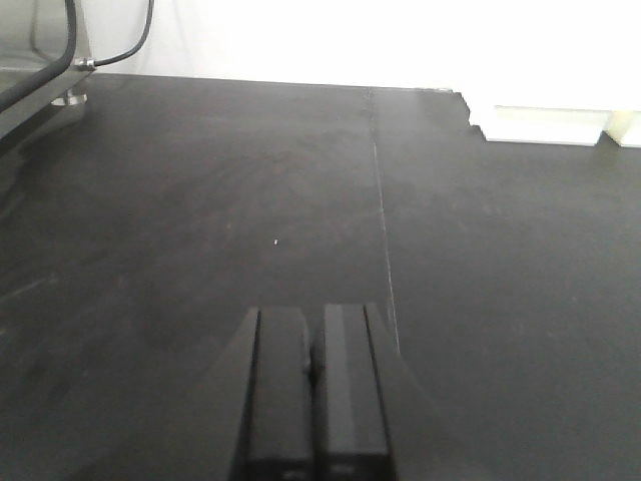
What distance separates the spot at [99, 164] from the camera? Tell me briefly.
The estimated depth of the spot at [99, 164] from the camera is 52.9 cm.
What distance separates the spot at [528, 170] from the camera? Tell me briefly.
The estimated depth of the spot at [528, 170] from the camera is 54.3 cm.
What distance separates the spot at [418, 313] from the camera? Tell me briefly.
The estimated depth of the spot at [418, 313] from the camera is 34.6 cm.
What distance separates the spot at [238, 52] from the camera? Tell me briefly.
The estimated depth of the spot at [238, 52] from the camera is 78.9 cm.
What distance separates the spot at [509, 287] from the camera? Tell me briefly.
The estimated depth of the spot at [509, 287] from the camera is 37.4 cm.
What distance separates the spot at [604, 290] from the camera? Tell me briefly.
The estimated depth of the spot at [604, 290] from the camera is 37.5 cm.
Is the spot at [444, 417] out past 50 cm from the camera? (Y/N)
N
